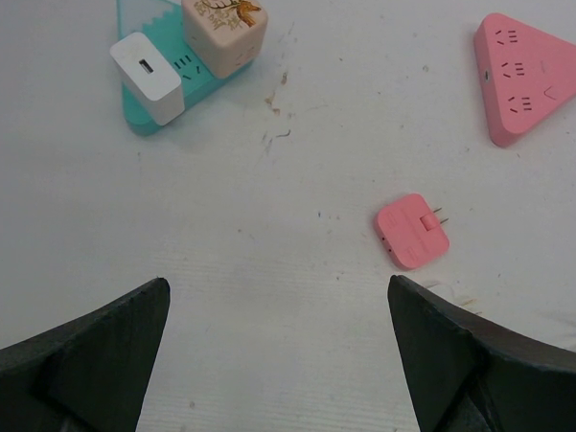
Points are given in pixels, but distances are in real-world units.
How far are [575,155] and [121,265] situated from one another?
48.7 cm

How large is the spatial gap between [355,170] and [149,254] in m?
0.213

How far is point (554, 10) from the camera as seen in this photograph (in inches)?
18.01

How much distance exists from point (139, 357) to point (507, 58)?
44.6cm

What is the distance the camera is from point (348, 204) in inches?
14.45

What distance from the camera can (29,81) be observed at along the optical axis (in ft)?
1.238

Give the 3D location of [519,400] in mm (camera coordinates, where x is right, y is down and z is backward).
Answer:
(40, 32, -62)

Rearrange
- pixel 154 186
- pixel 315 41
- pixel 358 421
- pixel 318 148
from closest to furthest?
pixel 358 421 → pixel 154 186 → pixel 318 148 → pixel 315 41

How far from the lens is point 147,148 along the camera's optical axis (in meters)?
0.367

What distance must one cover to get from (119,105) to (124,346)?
0.330 metres

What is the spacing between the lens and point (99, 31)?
0.398 meters

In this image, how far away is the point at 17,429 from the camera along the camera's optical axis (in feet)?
0.222

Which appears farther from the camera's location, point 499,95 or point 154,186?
point 499,95

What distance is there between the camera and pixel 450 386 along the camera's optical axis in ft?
0.294

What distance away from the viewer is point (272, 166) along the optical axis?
1.221 ft

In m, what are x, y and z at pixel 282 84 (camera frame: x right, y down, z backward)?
(-0.006, -0.139, -0.398)

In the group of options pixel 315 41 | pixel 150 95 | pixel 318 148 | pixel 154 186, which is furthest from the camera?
pixel 315 41

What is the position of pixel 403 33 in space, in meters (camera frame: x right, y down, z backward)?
(0.134, -0.212, -0.429)

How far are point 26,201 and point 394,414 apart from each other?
381 millimetres

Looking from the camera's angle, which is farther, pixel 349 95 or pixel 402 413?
pixel 349 95

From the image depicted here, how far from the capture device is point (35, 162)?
0.356 meters

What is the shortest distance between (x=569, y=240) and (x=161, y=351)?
414mm
